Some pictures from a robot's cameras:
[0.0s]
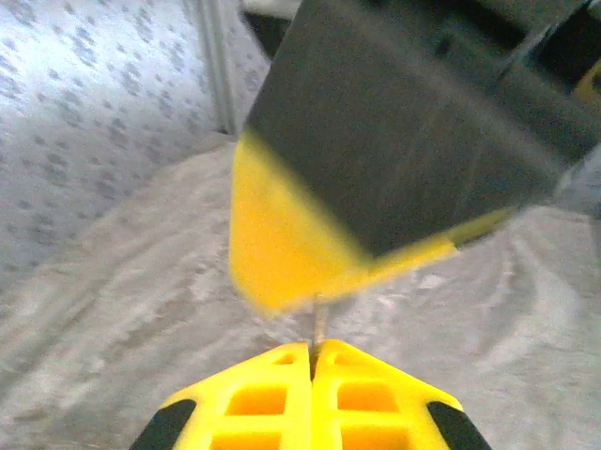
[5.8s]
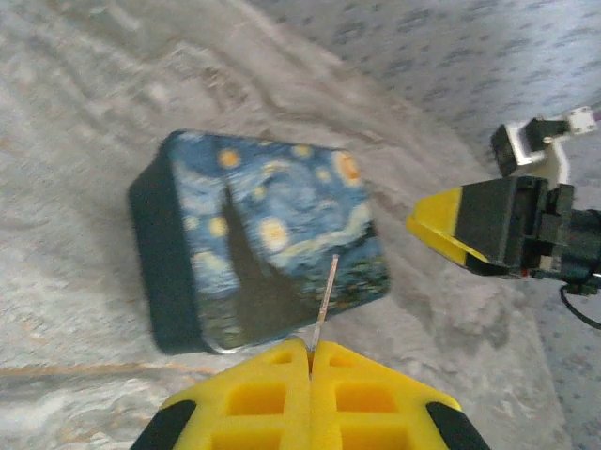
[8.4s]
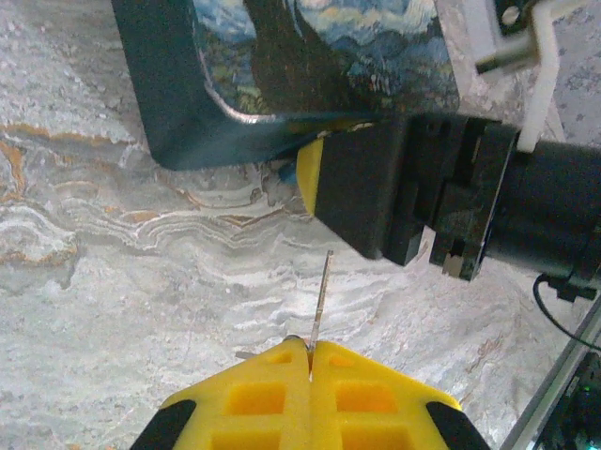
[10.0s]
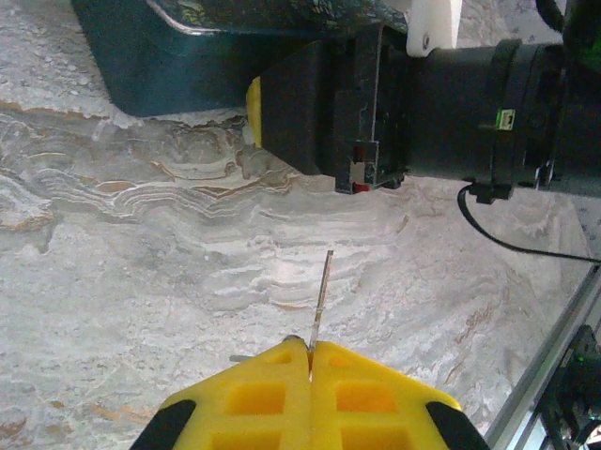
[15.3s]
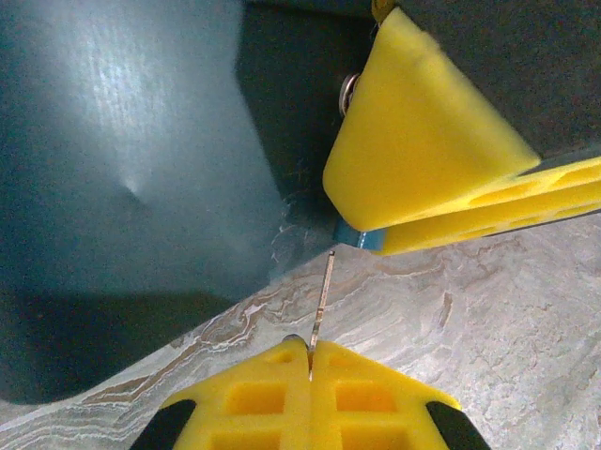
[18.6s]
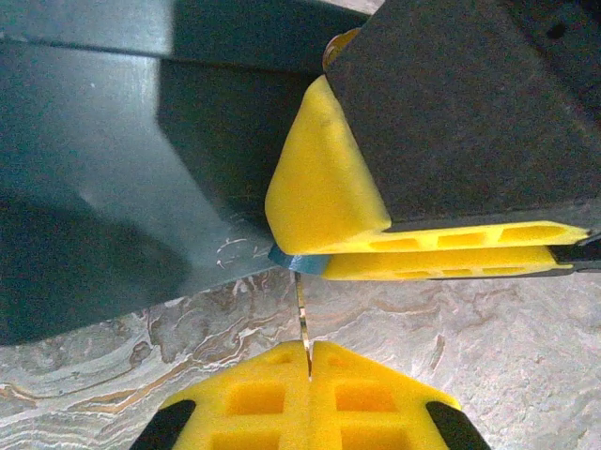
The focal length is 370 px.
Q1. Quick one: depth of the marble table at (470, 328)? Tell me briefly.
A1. About 23.5 centimeters.

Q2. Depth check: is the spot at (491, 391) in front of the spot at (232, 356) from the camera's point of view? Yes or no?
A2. No.

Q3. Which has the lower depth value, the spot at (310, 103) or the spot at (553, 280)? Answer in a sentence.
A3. The closer one is the spot at (310, 103).

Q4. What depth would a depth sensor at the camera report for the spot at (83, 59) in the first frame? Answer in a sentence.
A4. The spot at (83, 59) in the first frame sits about 50.8 centimeters away.

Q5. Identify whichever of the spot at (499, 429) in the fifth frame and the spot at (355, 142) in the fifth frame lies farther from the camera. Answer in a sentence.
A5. It would be the spot at (499, 429) in the fifth frame.

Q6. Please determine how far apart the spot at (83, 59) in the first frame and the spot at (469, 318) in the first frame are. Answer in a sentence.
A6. That's roughly 61.3 centimeters.

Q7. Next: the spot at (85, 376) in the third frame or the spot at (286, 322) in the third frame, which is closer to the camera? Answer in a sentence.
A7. The closer one is the spot at (85, 376) in the third frame.

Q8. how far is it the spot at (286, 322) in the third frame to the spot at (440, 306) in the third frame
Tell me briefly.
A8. 15.7 centimeters or so.

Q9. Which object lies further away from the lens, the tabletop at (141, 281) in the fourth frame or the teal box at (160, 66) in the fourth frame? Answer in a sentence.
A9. The tabletop is deeper.

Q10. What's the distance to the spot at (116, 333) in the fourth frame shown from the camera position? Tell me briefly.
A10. Somewhere near 16.5 centimeters.

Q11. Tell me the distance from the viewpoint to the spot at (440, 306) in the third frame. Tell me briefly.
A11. Close to 30.8 centimeters.

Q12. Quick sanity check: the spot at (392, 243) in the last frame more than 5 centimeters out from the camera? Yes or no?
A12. Yes.

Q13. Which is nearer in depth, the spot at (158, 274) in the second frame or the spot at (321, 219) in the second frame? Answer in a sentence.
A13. The spot at (158, 274) in the second frame is nearer the lens.

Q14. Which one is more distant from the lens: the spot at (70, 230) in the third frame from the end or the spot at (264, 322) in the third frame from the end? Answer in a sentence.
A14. The spot at (264, 322) in the third frame from the end is deeper.

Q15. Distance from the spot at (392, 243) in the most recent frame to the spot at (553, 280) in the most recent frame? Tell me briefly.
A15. roughly 30.9 centimeters

